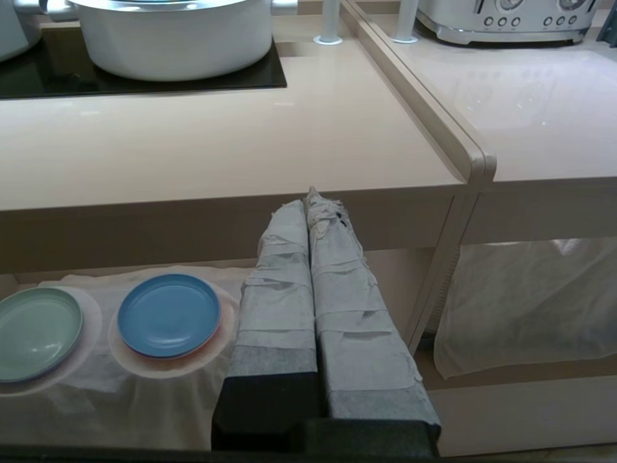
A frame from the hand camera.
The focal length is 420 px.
Input: If I'm looking through this camera, how far away is the mint-green plate at 26,332? Answer in inches.
Output: 29 inches.
Input: Of the blue plate at 169,314 and the surface at 121,75, which one is farther from the camera?
Output: The blue plate at 169,314.
Input: i need the depth for the surface at 0,60
Answer in inches.
Output: 25 inches.
Input: What depth would a depth sensor at the camera report for the surface at 188,186? Answer in inches.
Output: 17 inches.
Input: Which lies at the greater depth: the surface at 245,125 or the surface at 523,334?
Output: The surface at 523,334.
Input: In the actual world, the mint-green plate at 26,332 is how far from the blue plate at 169,314? Answer in inches.
Output: 11 inches.
